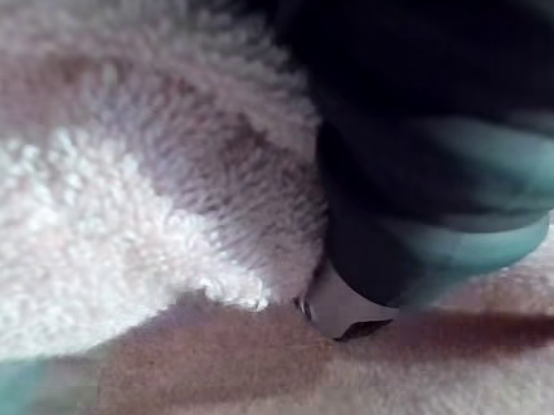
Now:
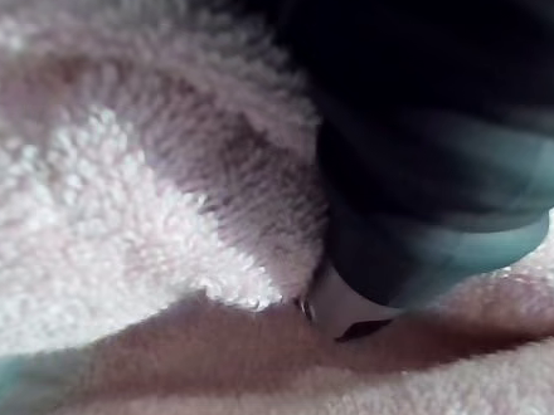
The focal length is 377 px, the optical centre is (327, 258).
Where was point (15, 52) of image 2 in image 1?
moved
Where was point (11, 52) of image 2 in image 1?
moved
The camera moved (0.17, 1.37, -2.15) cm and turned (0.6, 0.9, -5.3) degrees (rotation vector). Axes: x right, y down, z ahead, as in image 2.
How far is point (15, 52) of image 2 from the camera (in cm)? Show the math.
In image 1: it moved, so can't triangulate
Depth by eye: about 6.4 cm
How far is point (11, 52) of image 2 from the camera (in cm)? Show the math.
In image 1: it moved, so can't triangulate
Depth by eye: about 6.4 cm
